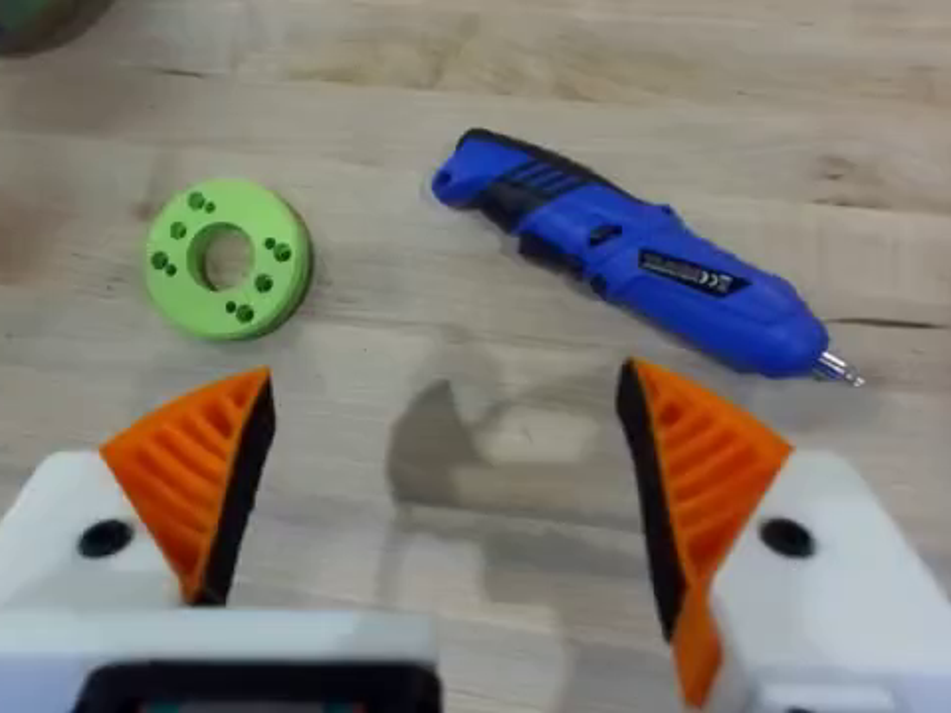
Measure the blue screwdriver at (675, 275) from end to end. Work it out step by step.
True span ≈ 23.4 cm
Opposite edges: (452, 151), (859, 377)
Span in pixels = √((859 − 452)² + (377 − 151)²) = 466 px
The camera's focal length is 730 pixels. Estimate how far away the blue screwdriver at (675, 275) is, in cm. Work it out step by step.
Depth = focal length × true span ÷ span in pixels = 730 × 23.4 ÷ 466 = 36.7 cm
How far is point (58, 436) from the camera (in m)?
0.414
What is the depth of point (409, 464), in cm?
38.8
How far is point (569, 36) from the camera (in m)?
0.397
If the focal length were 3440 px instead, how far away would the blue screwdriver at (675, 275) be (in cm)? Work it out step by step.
Depth = focal length × true span ÷ span in pixels = 3440 × 23.4 ÷ 466 = 172.7 cm
